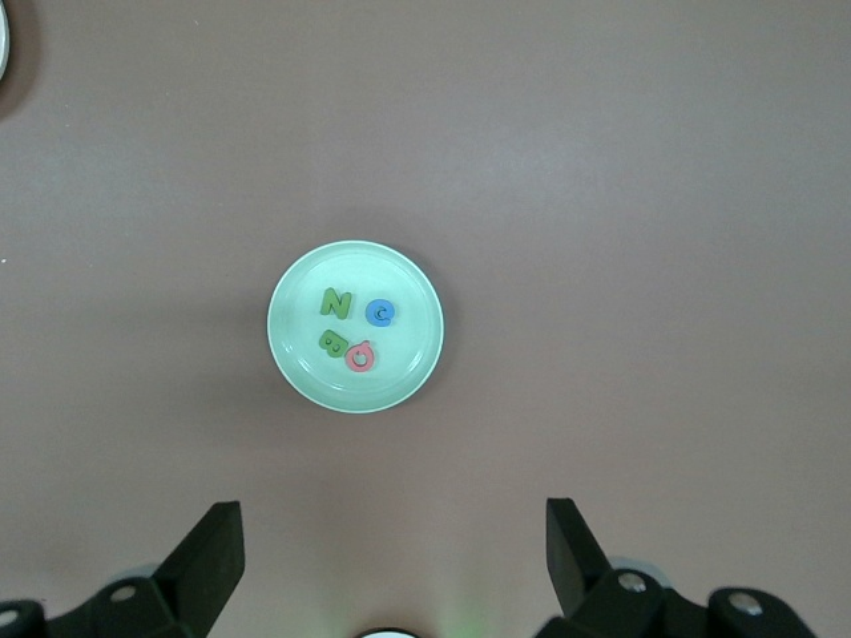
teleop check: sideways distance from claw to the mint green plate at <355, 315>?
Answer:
Left 6.9 cm
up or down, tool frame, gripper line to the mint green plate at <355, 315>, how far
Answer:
Up 1.5 cm
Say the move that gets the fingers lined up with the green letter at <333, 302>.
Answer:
Left 9.5 cm, up 3.1 cm
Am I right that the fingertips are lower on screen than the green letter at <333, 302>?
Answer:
Yes
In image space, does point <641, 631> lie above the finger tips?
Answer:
No
